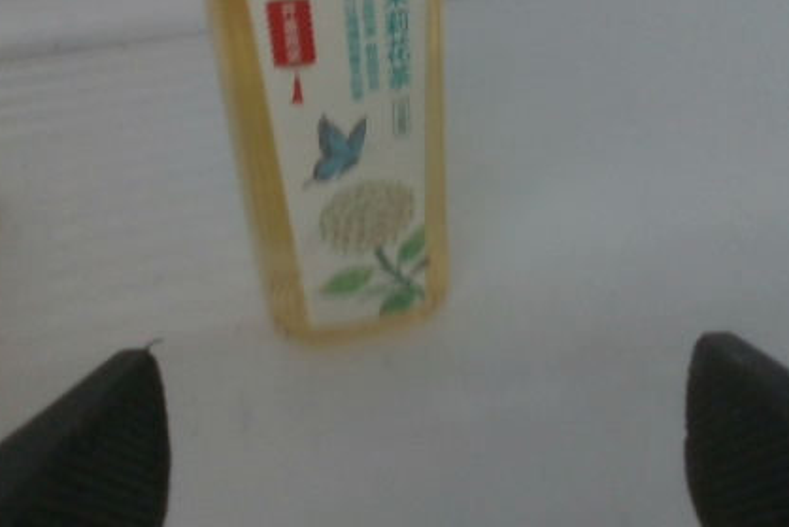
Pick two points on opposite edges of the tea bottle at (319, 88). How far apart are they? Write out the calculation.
Real span ≈ 5.6 cm
Edge pixels: (227, 105), (442, 66)
Span in the image = sqrt((442 - 227)^2 + (105 - 66)^2) = 219 px
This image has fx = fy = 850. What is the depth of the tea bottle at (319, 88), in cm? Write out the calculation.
Depth = focal length * real span / span in the image = 850 * 5.6 / 219 = 21.7 cm
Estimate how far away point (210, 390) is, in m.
0.265
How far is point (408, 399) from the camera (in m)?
0.257
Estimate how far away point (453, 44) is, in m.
0.440
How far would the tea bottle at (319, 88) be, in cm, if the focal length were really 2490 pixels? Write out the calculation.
Depth = focal length * real span / span in the image = 2490 * 5.6 / 219 = 63.7 cm
